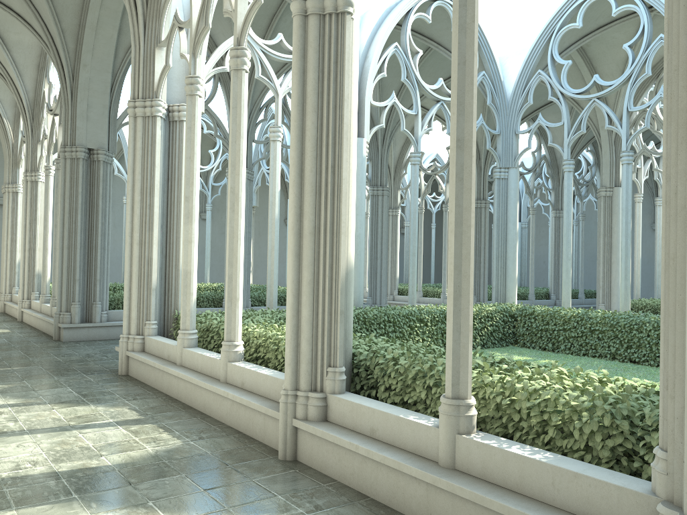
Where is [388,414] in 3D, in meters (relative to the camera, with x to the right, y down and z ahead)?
(0.33, 1.15, 4.37)

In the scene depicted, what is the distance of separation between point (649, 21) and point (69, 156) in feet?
39.0

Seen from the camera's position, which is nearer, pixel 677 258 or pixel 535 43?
pixel 677 258

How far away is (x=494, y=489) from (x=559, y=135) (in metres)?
21.1

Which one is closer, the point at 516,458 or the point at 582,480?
the point at 582,480

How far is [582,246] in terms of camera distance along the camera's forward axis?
24.2 meters

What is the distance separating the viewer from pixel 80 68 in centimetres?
1235

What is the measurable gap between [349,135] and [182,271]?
11.3 ft

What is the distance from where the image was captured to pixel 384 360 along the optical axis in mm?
5365

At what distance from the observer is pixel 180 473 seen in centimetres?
466

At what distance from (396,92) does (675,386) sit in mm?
15302

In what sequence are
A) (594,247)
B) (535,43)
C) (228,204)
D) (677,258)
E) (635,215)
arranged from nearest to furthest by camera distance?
(677,258) → (228,204) → (535,43) → (635,215) → (594,247)

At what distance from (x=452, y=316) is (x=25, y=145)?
17.8 meters

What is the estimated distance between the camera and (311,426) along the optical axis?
4814 mm

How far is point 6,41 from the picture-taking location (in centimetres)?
1492

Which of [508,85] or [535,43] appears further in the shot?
[508,85]

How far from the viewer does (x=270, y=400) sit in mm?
5693

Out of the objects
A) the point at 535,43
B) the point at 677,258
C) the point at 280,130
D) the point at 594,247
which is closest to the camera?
the point at 677,258

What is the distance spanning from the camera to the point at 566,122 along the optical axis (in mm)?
12715

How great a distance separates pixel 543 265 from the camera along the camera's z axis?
3306 cm

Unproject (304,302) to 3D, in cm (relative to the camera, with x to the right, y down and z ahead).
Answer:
(-34, 39, 508)

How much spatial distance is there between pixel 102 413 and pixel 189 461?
2011 mm

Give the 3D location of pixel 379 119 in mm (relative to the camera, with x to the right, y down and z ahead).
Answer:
(1040, -3993, 17232)
